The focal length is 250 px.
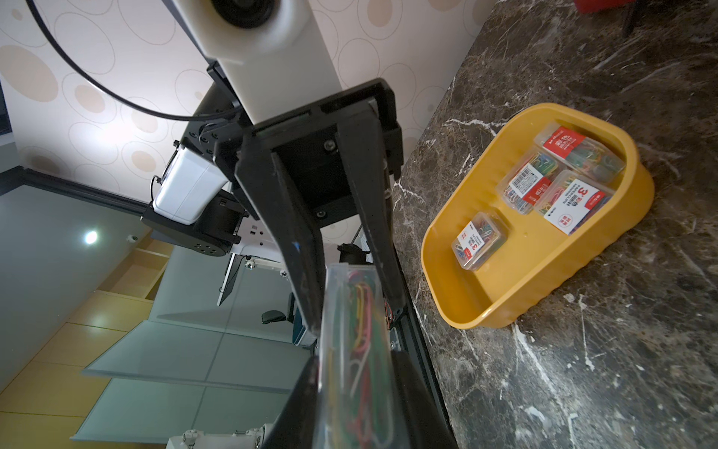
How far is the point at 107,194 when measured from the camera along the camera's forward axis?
2.360 ft

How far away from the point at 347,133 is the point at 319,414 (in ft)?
0.330

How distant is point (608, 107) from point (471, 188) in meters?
0.158

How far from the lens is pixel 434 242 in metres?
0.399

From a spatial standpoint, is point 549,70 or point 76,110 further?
point 76,110

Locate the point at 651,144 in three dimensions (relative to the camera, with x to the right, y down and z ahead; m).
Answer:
(0.274, -0.068, 0.233)

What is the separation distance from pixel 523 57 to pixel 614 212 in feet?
1.085

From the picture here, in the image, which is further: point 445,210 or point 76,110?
point 76,110

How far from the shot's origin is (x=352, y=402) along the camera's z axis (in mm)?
67

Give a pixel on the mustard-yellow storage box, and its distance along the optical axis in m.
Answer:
(505,307), 0.261 m

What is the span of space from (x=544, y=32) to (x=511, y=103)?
0.334 ft

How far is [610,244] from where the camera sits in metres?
0.239

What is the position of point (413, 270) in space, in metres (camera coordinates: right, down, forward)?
(0.116, 0.092, 0.522)

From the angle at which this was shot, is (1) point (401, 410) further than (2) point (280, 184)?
No

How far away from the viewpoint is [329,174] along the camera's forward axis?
0.487ft

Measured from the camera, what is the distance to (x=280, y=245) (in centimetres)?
10.7

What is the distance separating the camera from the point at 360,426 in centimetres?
6.4

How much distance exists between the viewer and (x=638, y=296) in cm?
21.3
